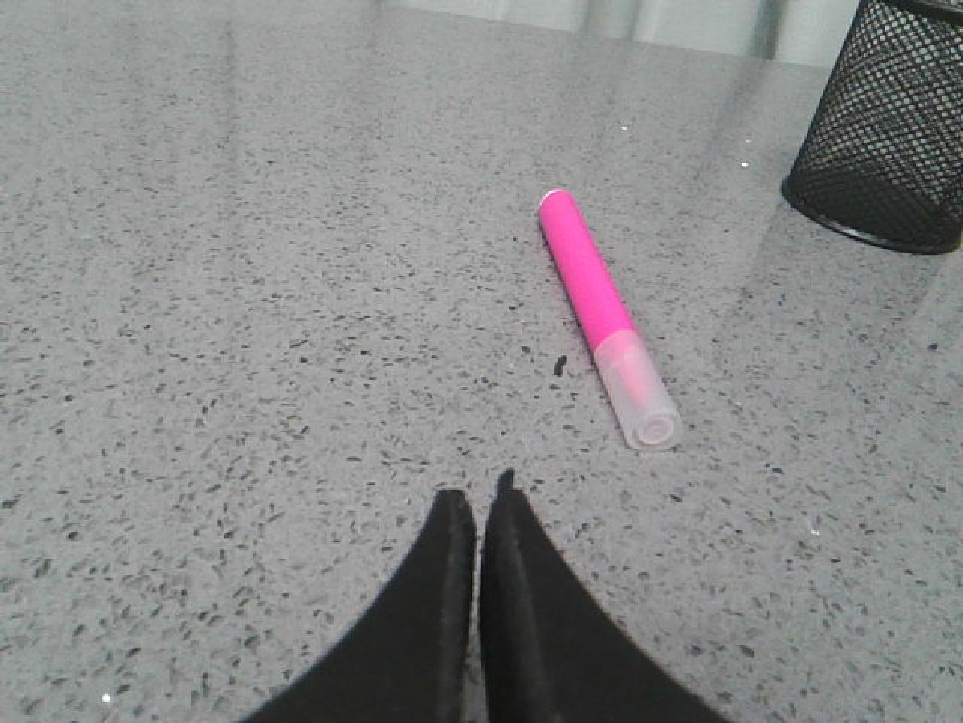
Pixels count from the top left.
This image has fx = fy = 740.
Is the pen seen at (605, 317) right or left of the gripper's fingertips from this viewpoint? right
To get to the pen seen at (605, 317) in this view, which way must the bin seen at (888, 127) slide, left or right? left
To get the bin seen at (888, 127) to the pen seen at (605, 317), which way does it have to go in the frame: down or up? down
